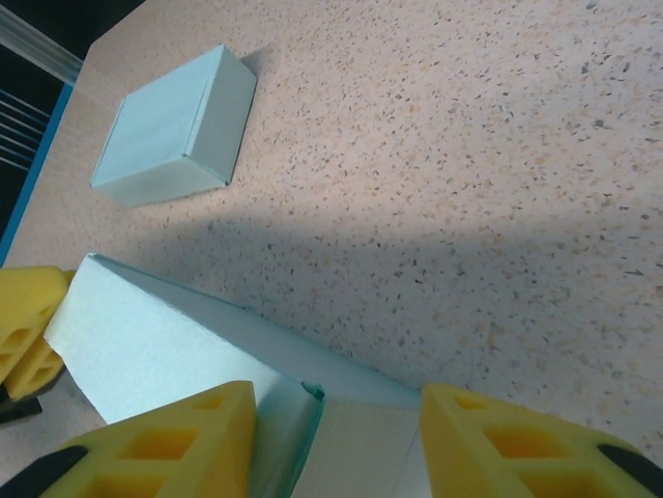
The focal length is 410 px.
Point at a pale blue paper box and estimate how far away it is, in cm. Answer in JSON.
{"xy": [173, 140], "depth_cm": 30.4}
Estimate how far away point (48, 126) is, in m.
0.717
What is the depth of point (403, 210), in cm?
21.7
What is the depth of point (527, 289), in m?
0.169
